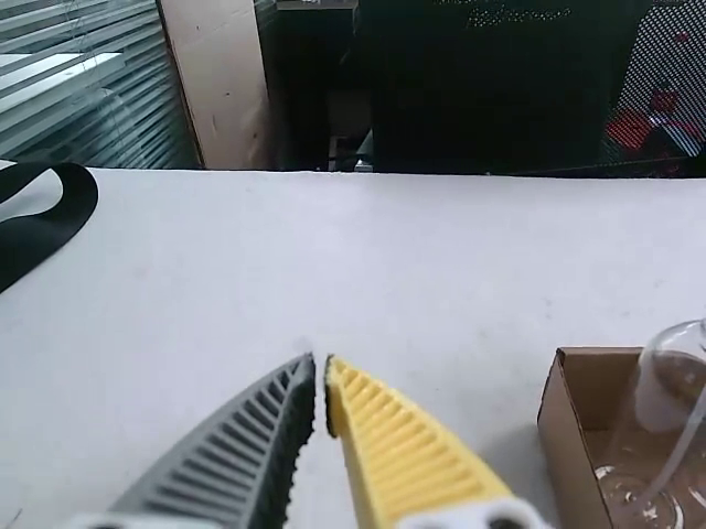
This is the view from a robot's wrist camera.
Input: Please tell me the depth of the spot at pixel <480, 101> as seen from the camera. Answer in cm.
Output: 58.8 cm
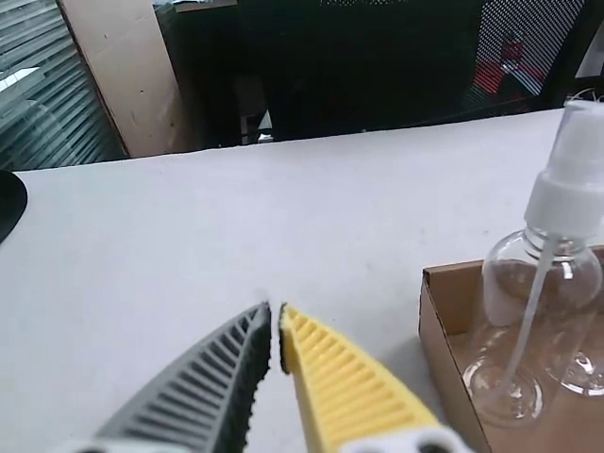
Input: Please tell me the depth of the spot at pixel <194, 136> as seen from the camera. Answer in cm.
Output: 140.5 cm
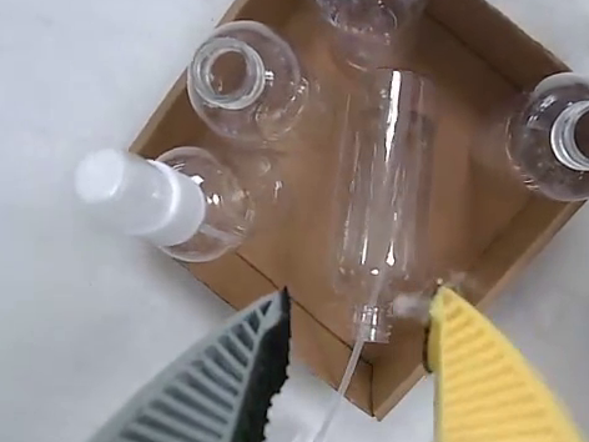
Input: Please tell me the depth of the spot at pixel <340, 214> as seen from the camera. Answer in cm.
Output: 28.6 cm
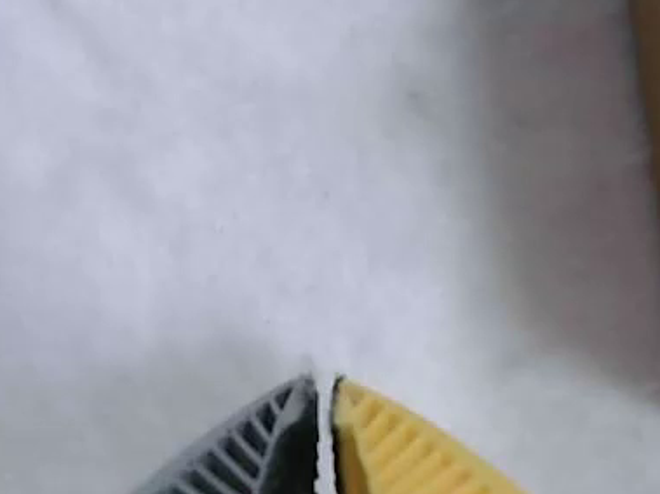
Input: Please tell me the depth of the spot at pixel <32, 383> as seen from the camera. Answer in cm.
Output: 16.1 cm
